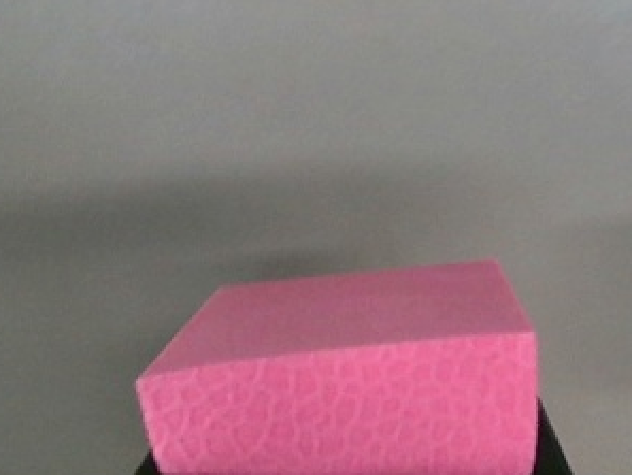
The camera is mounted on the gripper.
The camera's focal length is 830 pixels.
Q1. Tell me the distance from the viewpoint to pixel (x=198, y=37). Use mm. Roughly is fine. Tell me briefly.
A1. 321 mm from the camera.

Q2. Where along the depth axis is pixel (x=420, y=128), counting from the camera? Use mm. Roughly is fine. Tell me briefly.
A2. About 306 mm.

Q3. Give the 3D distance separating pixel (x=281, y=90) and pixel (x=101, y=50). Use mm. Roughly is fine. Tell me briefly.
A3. Estimated: 76 mm.

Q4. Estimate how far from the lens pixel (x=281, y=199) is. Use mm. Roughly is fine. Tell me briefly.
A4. Somewhere near 325 mm.

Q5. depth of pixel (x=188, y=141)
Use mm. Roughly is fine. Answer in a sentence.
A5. I'd say 330 mm.

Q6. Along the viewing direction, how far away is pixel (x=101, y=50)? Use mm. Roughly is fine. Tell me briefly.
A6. 332 mm or so.

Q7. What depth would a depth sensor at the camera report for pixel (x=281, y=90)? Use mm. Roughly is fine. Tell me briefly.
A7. Somewhere near 316 mm.

